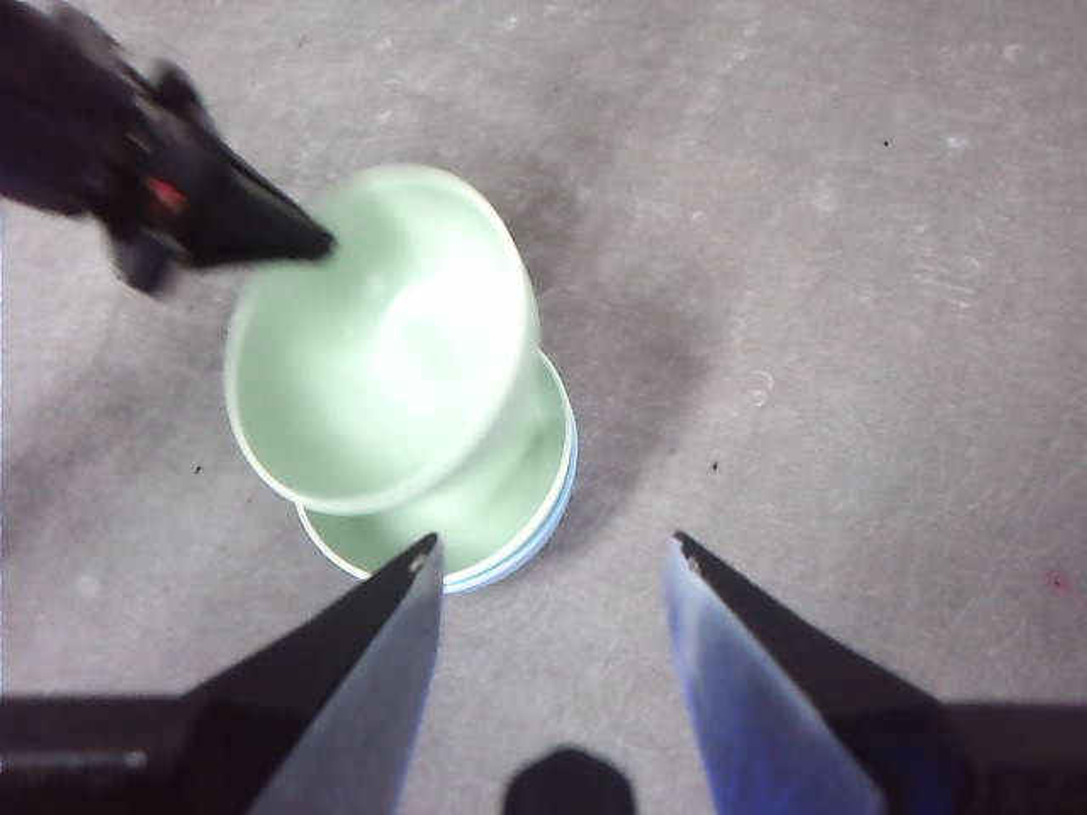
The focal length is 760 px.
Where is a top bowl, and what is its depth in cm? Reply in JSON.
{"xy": [379, 357], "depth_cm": 34.8}
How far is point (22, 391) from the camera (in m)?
0.503
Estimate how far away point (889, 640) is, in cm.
34.4
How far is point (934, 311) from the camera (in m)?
0.412
